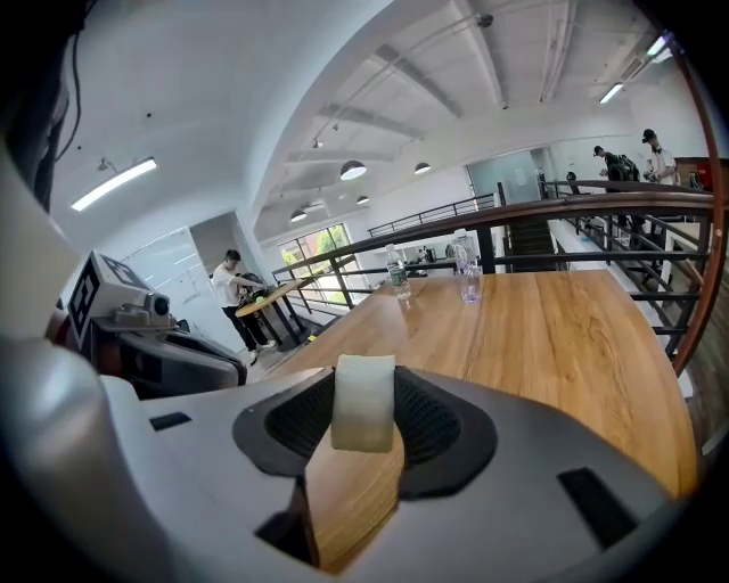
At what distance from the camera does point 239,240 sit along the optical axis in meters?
2.838

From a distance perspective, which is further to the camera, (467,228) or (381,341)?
(467,228)

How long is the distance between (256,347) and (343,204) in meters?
5.397

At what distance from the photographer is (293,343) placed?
2133 mm

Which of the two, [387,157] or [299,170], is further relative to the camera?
[387,157]

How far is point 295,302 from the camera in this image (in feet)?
10.377

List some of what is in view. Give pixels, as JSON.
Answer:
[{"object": "clear bottles", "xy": [394, 270]}]

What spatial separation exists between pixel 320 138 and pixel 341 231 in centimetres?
356.6

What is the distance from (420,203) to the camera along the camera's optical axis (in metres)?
5.437

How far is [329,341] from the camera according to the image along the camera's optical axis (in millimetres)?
595

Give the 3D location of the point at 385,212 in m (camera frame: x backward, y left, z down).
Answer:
(-6.471, -0.765, -2.915)

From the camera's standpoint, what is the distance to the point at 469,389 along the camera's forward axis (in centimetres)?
6.2

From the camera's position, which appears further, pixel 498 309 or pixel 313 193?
pixel 313 193

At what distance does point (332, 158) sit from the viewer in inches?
143.94

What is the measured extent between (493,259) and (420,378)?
0.820 m

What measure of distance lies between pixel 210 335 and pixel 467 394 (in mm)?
3492

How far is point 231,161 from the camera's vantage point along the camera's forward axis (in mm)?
2112

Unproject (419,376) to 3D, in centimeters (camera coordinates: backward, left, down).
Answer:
(-8.0, -2.7, 4.6)
